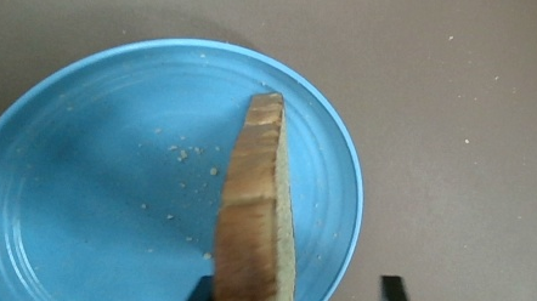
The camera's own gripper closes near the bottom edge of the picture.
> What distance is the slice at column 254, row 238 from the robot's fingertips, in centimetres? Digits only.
4.2
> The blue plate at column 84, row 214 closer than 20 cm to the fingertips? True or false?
True
